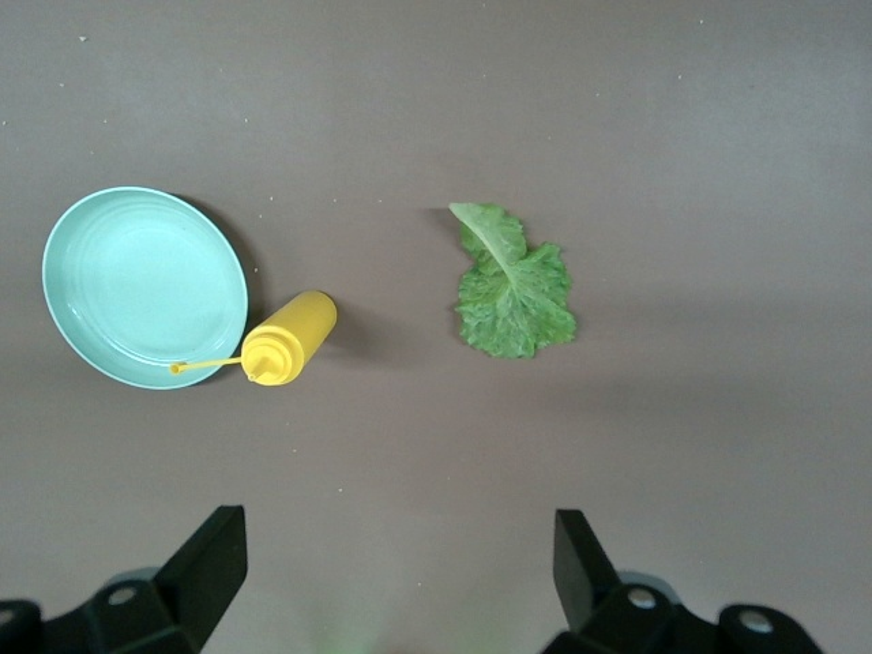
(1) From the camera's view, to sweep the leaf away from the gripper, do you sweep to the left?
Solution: No.
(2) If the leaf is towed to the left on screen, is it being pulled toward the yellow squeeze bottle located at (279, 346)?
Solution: Yes.
